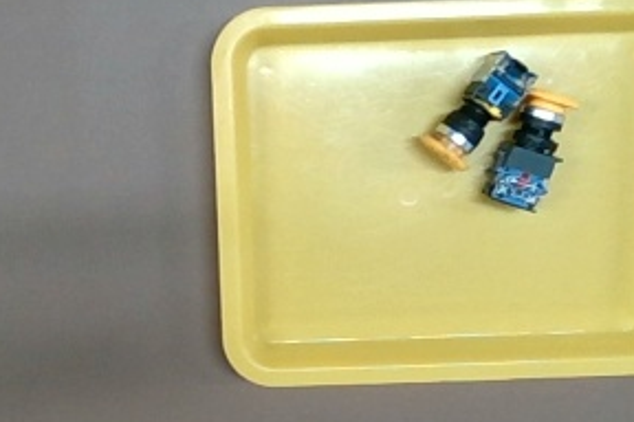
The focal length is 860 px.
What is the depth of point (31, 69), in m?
0.601
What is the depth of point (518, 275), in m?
0.620
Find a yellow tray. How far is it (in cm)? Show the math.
Pixel: (373, 269)
Edge pixels: (459, 1), (474, 379)
Size in pixels = √((474 − 459)² + (379 − 1)²) = 378 px
Real size ≈ 26.3 cm
Distance = focal length × real size ÷ size in pixels = 860 × 26.3 ÷ 378 = 59.8 cm
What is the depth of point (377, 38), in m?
0.588
